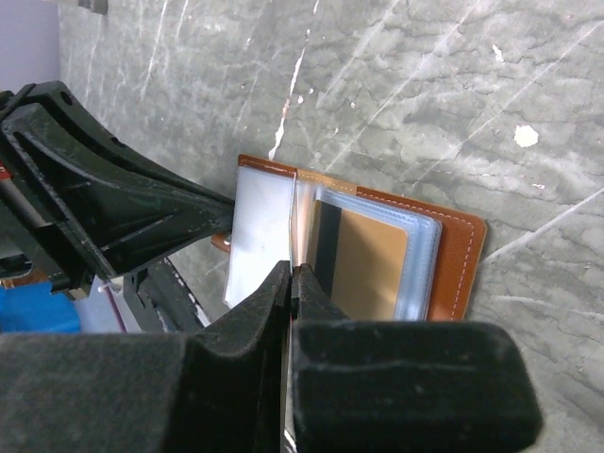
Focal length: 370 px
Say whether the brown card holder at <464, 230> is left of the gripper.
no
